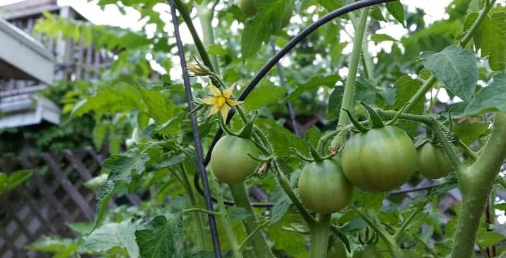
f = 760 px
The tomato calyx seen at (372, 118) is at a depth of 62.2 cm.
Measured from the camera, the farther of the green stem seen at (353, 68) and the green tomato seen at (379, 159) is the green stem.
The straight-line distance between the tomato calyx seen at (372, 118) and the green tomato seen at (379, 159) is 3.6 cm.
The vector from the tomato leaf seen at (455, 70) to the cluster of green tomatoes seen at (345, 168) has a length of 11.9 cm.
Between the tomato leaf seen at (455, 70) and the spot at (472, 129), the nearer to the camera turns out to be the tomato leaf seen at (455, 70).
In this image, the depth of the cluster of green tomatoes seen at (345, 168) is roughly 63.3 cm.
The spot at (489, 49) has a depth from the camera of 74.4 cm.
